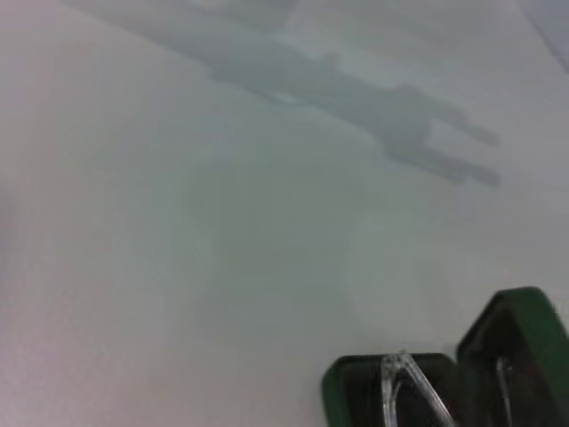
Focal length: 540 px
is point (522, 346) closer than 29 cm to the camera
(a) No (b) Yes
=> b
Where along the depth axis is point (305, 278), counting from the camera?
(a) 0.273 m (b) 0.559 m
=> a
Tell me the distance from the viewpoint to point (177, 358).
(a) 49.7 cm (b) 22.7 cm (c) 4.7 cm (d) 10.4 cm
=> b
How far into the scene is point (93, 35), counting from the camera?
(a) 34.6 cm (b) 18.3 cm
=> a
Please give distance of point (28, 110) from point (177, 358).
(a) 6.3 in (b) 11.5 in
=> a
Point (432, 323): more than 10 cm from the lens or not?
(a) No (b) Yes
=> b
